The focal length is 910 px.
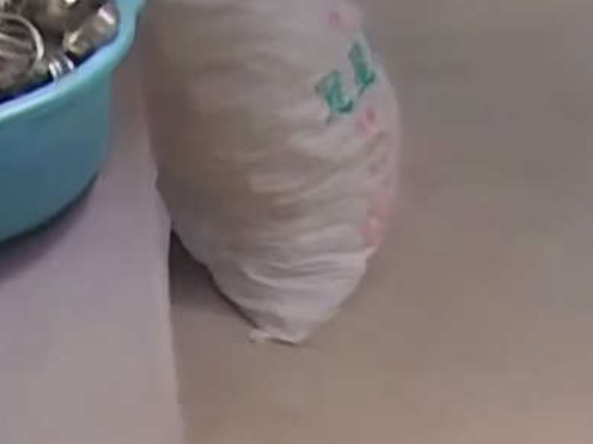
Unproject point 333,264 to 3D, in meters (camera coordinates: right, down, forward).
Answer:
(0.062, 0.073, 1.571)

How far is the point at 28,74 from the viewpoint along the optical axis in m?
0.525

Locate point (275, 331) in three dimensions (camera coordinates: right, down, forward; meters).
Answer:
(-0.036, 0.182, 1.512)

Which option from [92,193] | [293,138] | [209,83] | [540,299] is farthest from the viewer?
[540,299]

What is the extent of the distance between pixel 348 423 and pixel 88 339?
0.887 meters

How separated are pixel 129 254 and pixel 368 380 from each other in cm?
93.6

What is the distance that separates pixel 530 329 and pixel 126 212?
122.5 cm

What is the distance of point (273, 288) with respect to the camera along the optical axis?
5.055 feet

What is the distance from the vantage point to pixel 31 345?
0.527 m

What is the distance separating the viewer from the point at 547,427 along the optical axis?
1.344m

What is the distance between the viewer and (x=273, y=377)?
142.5cm

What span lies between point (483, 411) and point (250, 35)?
64.6 centimetres

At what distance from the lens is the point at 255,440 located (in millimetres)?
1308

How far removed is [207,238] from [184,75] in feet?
1.060

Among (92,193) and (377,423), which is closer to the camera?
(92,193)

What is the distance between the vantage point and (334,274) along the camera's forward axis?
157.6 cm

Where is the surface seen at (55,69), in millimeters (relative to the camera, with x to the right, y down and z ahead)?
(-144, -91, 545)

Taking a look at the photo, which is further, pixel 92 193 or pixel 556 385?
pixel 556 385

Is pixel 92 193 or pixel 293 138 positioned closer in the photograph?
pixel 92 193

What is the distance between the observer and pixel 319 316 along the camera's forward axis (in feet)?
5.095

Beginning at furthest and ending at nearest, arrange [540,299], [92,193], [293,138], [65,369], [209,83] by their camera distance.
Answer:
1. [540,299]
2. [293,138]
3. [209,83]
4. [92,193]
5. [65,369]

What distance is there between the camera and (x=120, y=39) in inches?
22.45

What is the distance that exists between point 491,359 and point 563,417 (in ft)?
0.739
